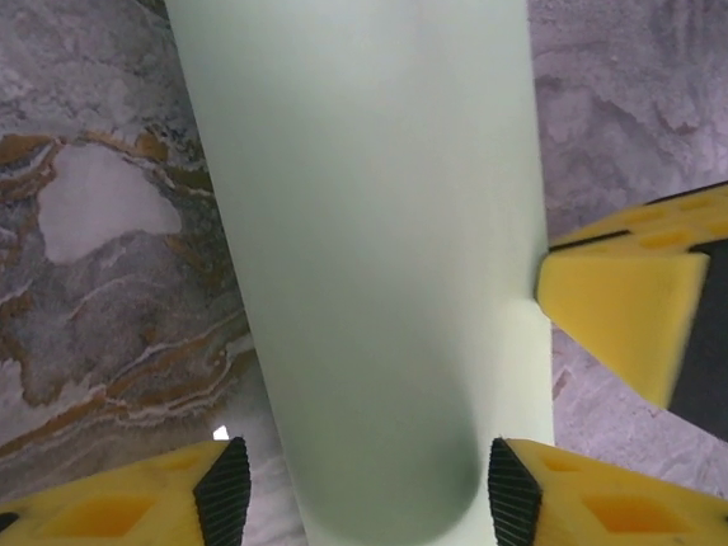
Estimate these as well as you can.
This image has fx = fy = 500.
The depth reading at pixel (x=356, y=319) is 7.6 centimetres.
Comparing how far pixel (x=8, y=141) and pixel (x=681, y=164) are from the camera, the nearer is pixel (x=8, y=141).
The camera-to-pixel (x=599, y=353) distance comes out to 11.5 centimetres.
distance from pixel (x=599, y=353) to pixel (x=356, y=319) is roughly 6.9 centimetres
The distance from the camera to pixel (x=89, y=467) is 8.6 centimetres.
